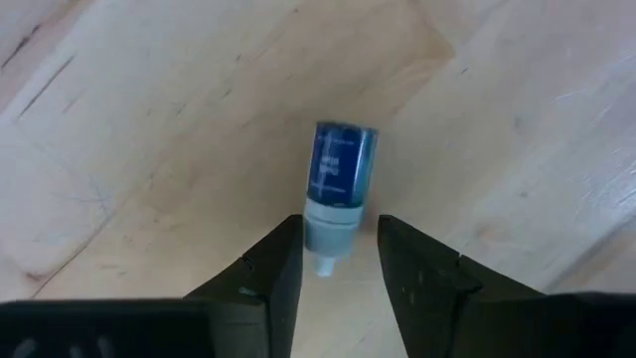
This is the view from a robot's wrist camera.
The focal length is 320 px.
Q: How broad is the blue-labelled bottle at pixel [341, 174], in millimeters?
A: approx. 18 millimeters
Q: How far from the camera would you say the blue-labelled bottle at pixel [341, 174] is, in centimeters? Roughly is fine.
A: approx. 9 centimeters
